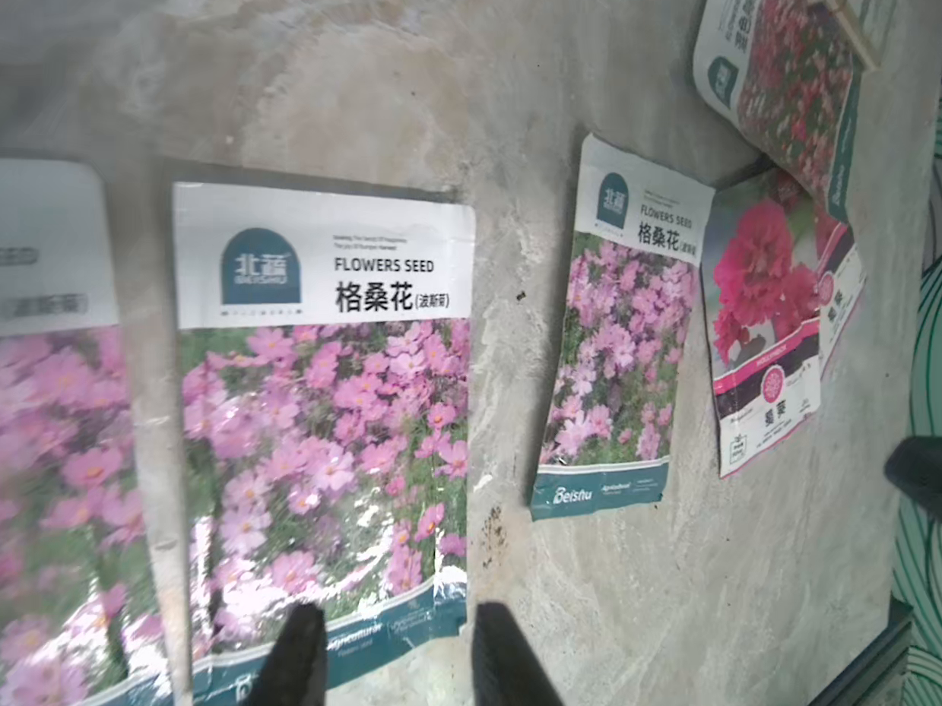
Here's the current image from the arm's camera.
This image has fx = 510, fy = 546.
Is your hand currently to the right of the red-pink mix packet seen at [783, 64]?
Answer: No.
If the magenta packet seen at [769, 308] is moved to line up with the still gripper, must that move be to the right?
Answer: No.
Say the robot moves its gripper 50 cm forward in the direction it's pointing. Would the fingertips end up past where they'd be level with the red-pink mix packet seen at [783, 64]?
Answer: Yes.
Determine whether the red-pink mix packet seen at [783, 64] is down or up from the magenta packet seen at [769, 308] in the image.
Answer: Up.
